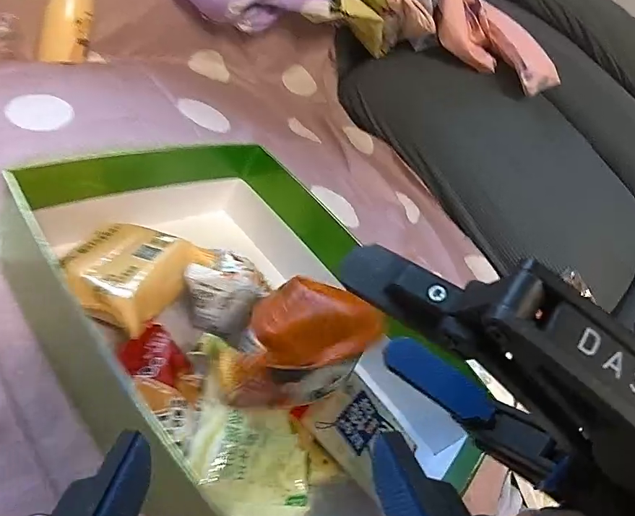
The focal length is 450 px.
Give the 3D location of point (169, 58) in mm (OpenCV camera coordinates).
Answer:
(-202, -295, 571)

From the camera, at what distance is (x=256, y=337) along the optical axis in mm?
199

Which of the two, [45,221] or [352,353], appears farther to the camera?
[45,221]

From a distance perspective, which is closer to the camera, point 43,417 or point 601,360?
point 601,360

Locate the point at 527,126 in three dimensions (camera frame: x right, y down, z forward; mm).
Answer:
(390, -254, 734)

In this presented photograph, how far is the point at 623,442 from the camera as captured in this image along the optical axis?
0.08 m

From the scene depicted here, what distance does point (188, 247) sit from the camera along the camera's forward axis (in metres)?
0.25

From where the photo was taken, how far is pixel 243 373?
20.0 cm

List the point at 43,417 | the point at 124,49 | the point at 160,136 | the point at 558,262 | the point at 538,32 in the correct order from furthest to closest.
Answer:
the point at 538,32
the point at 558,262
the point at 124,49
the point at 160,136
the point at 43,417

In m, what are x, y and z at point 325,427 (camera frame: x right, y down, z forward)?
(0.005, 0.087, 0.217)

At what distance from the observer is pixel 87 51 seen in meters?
0.46

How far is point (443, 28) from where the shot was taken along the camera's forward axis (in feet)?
2.35

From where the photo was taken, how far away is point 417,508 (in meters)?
0.08

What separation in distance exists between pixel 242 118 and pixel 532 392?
51.4cm

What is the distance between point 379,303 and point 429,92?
746mm

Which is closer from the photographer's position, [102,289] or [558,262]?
[102,289]

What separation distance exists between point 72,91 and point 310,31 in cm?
46.8

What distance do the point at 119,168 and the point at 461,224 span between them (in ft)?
2.02

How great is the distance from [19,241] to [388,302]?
0.17 metres

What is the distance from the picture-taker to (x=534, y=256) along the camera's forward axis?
683mm

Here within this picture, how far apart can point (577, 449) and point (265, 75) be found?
2.375ft

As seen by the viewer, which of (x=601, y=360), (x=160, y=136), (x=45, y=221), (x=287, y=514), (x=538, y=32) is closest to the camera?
(x=601, y=360)

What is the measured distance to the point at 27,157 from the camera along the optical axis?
0.956 ft
